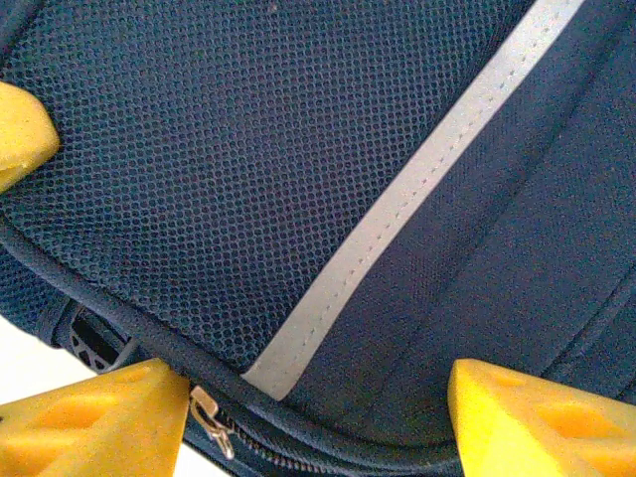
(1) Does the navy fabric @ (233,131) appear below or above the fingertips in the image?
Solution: Above.
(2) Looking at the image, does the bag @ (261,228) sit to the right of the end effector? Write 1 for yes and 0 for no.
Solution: 0
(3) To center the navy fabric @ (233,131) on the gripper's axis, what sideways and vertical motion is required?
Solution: Left 23 millimeters and up 52 millimeters.
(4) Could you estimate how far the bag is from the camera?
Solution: 100 millimeters.
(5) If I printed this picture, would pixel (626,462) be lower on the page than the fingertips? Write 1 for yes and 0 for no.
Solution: 1.
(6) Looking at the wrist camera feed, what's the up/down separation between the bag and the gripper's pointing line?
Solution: Up 30 millimeters.
